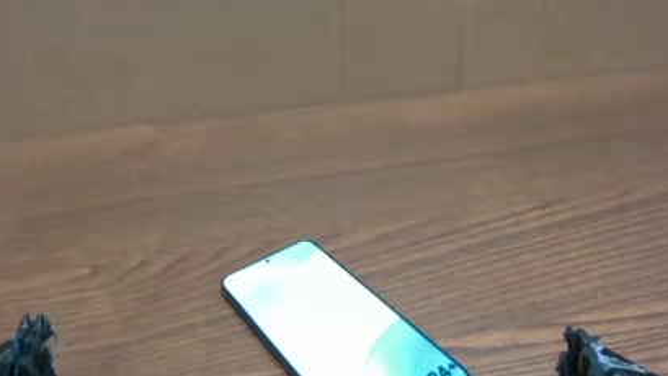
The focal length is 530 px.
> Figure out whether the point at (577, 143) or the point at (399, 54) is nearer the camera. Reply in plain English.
Of the point at (577, 143) and the point at (399, 54), the one nearer the lens is the point at (577, 143).
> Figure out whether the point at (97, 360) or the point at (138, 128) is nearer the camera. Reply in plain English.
Of the point at (97, 360) and the point at (138, 128), the one nearer the lens is the point at (97, 360).
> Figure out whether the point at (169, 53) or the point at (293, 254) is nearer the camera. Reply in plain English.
Of the point at (169, 53) and the point at (293, 254), the one nearer the lens is the point at (293, 254).
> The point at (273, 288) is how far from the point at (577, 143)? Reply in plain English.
The point at (577, 143) and the point at (273, 288) sit about 34.9 centimeters from each other.
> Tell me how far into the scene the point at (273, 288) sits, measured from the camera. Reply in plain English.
Measured from the camera, the point at (273, 288) is 34.9 centimeters away.
